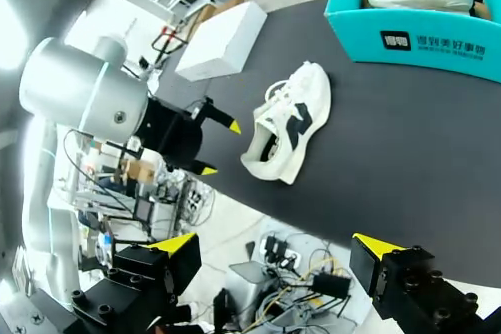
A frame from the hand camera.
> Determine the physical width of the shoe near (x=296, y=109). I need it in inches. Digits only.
4.9
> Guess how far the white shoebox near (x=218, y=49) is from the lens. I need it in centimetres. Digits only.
63.3
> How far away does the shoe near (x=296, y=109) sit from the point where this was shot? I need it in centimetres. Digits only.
41.8
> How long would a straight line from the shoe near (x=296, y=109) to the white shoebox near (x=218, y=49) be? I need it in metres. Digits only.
0.426
